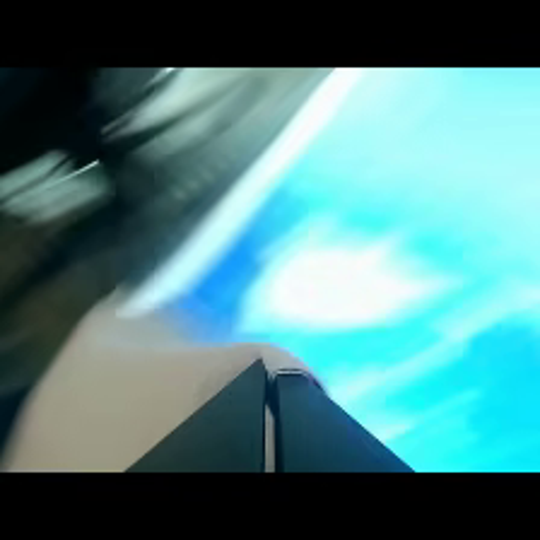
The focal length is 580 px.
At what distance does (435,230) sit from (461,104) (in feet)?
0.452

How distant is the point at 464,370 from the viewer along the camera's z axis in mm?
512

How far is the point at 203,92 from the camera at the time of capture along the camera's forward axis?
733 mm

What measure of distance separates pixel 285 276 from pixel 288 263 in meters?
0.015

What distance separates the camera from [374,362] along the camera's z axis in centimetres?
53.9

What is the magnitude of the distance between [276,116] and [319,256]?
0.193m

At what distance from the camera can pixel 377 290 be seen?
1.908ft

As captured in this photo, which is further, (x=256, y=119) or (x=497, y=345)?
(x=256, y=119)

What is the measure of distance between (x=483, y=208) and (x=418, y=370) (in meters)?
0.176

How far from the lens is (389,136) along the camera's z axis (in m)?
0.633

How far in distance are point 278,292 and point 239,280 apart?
0.049 meters

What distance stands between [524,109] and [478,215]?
115 mm

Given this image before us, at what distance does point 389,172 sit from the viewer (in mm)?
623

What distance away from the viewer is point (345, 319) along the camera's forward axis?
0.574 meters

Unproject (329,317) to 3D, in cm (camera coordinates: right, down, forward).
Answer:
(7.7, 3.8, 58.1)

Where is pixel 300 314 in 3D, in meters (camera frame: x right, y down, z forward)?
(0.049, 0.036, 0.591)

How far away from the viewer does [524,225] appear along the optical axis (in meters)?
0.545

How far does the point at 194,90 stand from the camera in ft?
2.414

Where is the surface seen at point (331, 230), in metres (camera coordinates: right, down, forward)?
(0.087, -0.054, 0.632)
